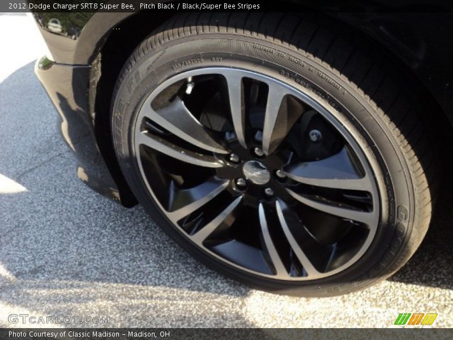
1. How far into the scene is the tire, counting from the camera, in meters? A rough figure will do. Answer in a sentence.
It's roughly 1.3 m from the lens.
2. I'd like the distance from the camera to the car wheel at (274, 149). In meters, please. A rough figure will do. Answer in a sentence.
The depth is 1.4 m.
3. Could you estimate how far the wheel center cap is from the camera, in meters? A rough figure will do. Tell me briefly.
1.5 m.
